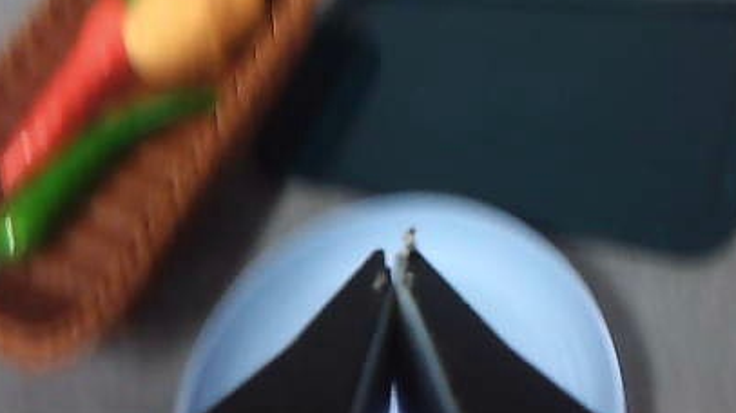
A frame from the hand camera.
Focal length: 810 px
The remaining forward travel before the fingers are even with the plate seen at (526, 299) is 20.9 cm.
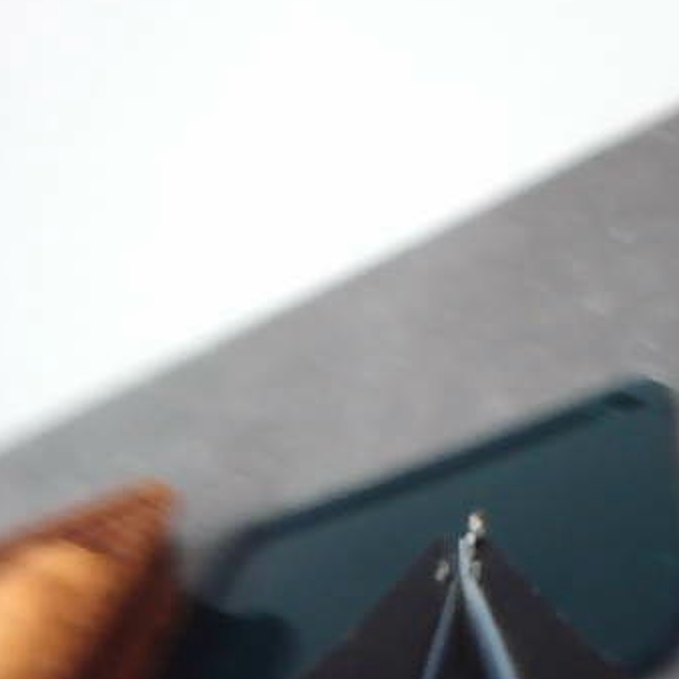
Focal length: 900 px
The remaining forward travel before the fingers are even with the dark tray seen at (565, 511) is 21.3 cm.
